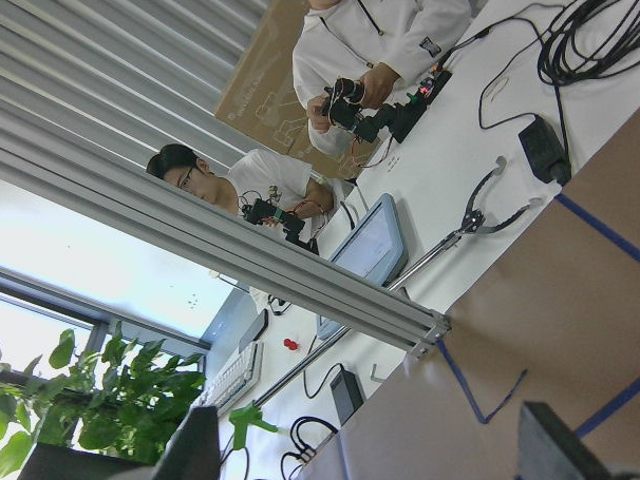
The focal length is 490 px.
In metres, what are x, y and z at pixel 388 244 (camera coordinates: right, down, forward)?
(0.134, 0.008, 0.964)

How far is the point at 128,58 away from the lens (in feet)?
10.244

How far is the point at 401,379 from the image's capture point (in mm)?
689

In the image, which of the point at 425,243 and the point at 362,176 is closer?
the point at 425,243

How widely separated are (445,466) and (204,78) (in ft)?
10.234

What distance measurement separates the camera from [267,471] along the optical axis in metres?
1.038

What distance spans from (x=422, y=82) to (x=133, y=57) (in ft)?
8.384

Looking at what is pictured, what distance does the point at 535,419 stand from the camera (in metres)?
0.132

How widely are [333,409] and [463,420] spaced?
1.341ft

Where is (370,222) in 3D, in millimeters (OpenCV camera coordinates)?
(109, -39, 1067)

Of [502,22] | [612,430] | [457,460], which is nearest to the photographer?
[612,430]

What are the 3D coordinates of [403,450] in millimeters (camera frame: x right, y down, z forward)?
(108, 271, 629)

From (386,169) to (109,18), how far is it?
8.506 feet

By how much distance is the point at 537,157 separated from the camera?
0.713 m

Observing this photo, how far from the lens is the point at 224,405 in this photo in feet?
4.547

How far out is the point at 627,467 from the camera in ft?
1.314

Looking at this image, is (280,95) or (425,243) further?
(280,95)

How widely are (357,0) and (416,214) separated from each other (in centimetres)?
75.6

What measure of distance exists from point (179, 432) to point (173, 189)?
1.355ft

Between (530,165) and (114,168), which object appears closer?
(114,168)

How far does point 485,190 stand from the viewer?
2.723ft

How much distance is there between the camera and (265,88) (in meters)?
2.855

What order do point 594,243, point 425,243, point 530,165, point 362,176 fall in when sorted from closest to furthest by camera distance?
point 594,243 → point 530,165 → point 425,243 → point 362,176
